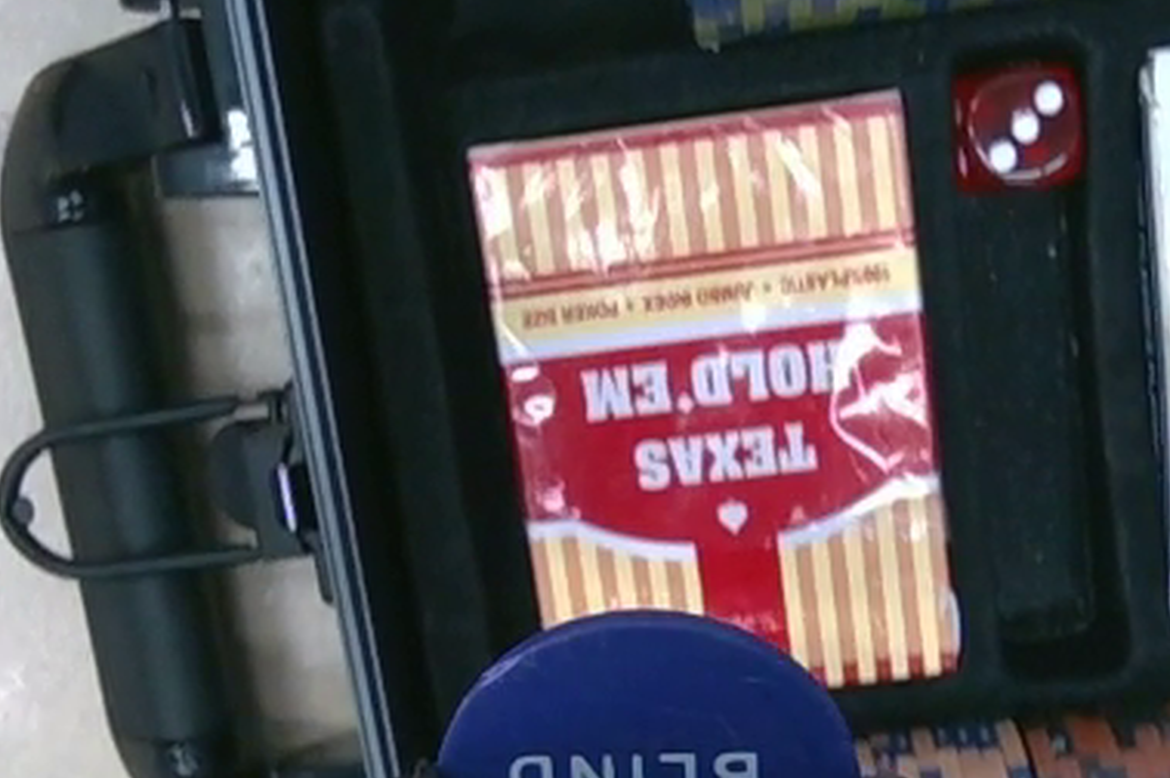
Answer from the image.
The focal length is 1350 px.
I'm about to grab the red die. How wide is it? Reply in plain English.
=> Around 19 millimetres across.
